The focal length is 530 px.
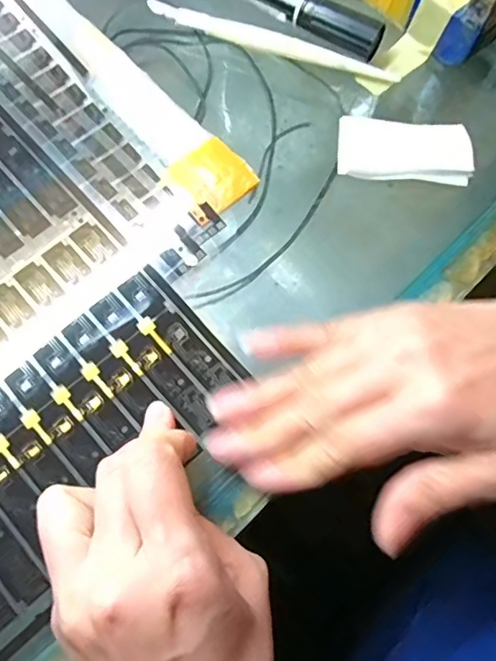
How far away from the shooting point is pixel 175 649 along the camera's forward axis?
0.538ft

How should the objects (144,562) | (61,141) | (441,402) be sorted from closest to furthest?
(144,562), (441,402), (61,141)

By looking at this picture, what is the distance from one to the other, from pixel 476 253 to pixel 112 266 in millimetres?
186

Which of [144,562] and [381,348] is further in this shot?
[381,348]

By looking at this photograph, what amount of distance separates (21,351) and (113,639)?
132mm

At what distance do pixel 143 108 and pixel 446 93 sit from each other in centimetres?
35.0

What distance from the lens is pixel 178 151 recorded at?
284 mm

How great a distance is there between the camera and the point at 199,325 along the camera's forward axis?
253mm

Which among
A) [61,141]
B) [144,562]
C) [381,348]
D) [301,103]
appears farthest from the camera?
[301,103]

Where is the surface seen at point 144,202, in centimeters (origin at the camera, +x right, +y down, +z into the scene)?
(-5.3, -6.5, 27.2)

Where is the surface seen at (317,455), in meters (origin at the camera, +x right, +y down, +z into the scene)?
(0.028, 0.051, 0.215)

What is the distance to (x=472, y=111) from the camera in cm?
52.6

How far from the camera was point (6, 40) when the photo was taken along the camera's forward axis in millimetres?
304

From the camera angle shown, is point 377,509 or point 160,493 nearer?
point 160,493

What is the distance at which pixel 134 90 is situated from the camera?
0.984 feet

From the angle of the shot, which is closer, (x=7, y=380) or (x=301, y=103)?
(x=7, y=380)

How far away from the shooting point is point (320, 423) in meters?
0.216

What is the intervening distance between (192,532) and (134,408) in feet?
0.271

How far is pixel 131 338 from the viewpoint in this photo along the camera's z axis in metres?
0.248

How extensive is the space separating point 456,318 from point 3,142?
0.790 feet

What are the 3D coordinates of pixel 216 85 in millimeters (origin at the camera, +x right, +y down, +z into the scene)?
(-30, -230, 511)

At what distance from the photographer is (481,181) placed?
0.517 metres

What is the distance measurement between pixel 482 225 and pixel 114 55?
0.225m
